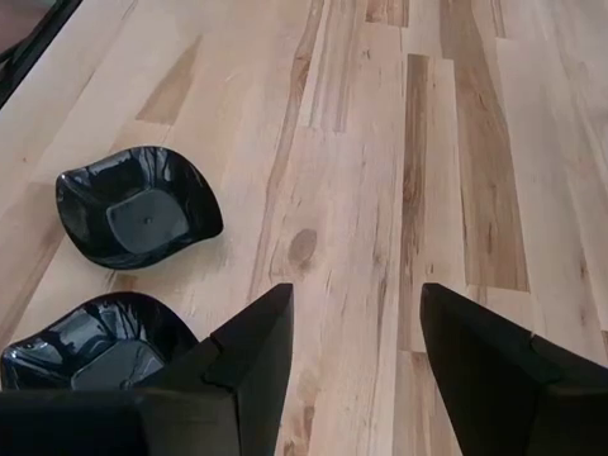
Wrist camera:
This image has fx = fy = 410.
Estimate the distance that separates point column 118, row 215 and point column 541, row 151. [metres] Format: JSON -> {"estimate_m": 0.327}
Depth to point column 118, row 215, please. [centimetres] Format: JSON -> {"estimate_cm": 28.0}
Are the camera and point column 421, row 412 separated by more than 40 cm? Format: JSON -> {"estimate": false}
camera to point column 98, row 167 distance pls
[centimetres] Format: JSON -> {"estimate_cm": 27.1}
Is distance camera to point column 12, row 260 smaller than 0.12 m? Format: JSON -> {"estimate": false}
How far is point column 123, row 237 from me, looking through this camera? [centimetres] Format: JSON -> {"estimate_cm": 27.2}
